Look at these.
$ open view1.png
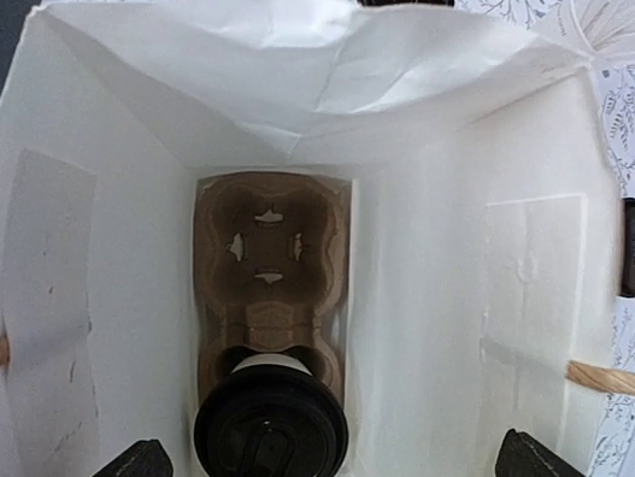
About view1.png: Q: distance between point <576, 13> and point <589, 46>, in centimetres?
about 3.2 centimetres
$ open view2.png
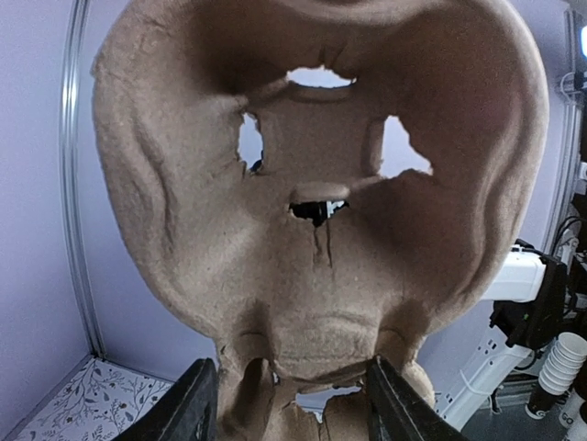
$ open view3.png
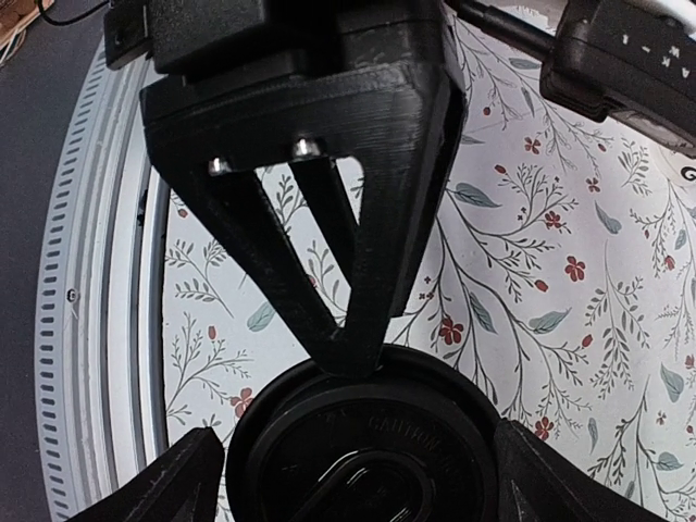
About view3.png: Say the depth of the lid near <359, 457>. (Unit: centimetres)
about 9.4 centimetres
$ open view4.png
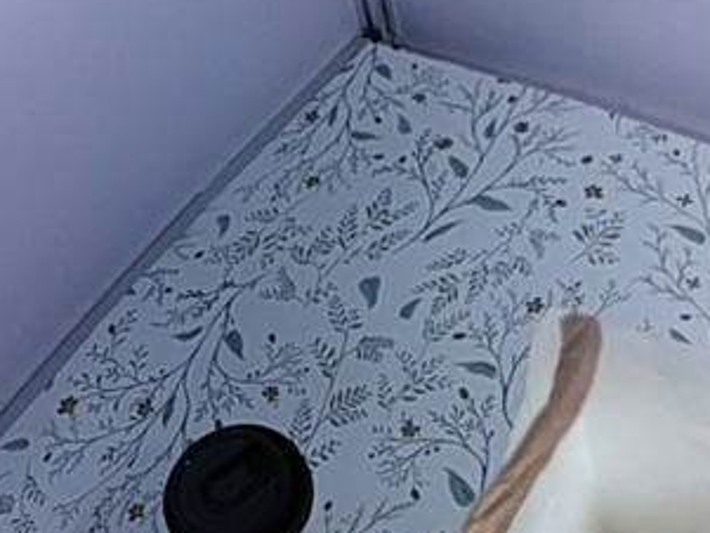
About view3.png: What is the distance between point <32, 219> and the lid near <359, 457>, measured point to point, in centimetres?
about 35.2 centimetres
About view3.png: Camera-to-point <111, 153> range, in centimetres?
about 26.3 centimetres
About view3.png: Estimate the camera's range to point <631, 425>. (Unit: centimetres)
about 18.3 centimetres
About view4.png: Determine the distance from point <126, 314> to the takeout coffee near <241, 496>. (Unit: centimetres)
about 30.7 centimetres
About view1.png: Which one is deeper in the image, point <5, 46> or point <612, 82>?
point <612, 82>
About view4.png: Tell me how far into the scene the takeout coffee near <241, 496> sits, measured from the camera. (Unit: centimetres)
about 43.2 centimetres
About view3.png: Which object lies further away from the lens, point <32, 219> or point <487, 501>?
point <32, 219>
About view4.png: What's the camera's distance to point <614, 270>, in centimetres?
about 61.4 centimetres
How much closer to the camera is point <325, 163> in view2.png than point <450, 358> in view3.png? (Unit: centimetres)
11.0 centimetres
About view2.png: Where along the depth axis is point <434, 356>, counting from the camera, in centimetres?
about 59.2 centimetres
